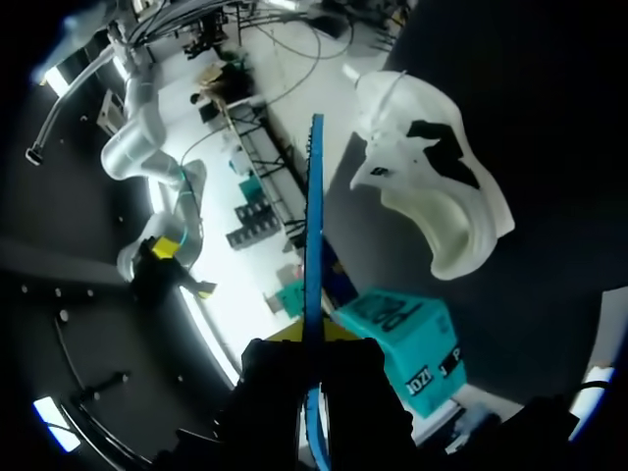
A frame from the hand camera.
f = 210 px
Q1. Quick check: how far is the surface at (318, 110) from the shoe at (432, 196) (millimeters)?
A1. Straight line: 2097 millimeters.

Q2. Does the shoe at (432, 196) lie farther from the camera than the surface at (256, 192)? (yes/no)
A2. no

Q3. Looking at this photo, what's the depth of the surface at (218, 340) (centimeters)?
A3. I'd estimate 278.5 centimeters.

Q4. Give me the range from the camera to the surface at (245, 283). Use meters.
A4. Around 2.968 meters.

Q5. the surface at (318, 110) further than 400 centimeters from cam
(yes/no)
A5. no

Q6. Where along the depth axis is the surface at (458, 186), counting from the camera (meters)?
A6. 0.164 meters.

